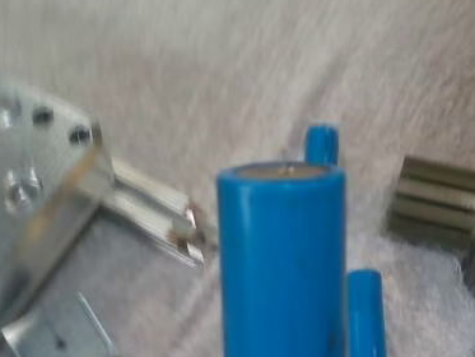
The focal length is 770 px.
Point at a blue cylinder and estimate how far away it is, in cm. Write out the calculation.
Position in the image: (280, 209)
Opposite edges: (223, 327), (341, 327)
Apparent size = 341 - 223 = 118 px
Physical size ≈ 1.4 cm
Distance = focal length * physical size / apparent size = 770 * 1.4 / 118 = 9.1 cm
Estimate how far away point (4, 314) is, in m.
0.365
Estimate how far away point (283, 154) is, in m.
0.429
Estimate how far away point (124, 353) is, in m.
0.379
